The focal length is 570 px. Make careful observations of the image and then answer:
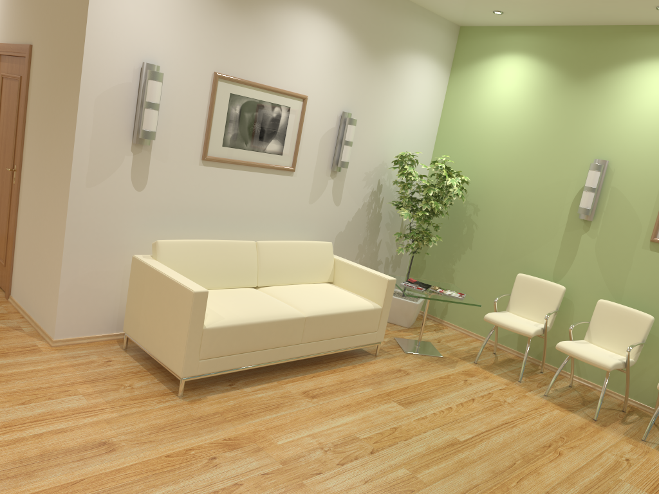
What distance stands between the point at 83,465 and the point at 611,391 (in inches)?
180

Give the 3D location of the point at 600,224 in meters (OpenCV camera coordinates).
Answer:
(2.56, -0.22, 5.40)

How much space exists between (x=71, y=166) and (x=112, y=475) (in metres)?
2.14

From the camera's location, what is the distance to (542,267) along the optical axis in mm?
5796

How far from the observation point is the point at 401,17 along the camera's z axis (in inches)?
228

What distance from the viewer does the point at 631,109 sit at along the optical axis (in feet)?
17.1

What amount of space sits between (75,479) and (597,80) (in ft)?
17.6

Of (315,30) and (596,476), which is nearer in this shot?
(596,476)

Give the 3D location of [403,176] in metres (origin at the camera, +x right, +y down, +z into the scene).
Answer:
(0.76, -0.72, 5.87)

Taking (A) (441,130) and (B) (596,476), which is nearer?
(B) (596,476)

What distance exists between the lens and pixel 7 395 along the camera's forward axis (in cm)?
341

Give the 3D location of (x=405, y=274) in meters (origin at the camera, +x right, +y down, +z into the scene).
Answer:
(0.93, 0.34, 6.99)

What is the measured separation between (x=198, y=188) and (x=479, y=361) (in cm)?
313

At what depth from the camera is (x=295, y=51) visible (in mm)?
4979

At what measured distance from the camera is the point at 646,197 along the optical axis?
5.12 m

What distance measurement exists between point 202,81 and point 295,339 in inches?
83.7

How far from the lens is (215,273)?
4.49 m

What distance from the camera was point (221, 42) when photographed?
4465 mm

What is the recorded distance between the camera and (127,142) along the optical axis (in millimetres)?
4159

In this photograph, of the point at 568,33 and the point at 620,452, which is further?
the point at 568,33

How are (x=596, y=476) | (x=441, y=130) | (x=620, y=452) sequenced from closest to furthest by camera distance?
(x=596, y=476)
(x=620, y=452)
(x=441, y=130)

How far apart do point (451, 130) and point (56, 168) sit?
4228 millimetres

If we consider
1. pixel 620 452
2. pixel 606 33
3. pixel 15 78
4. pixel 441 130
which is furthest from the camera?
pixel 441 130
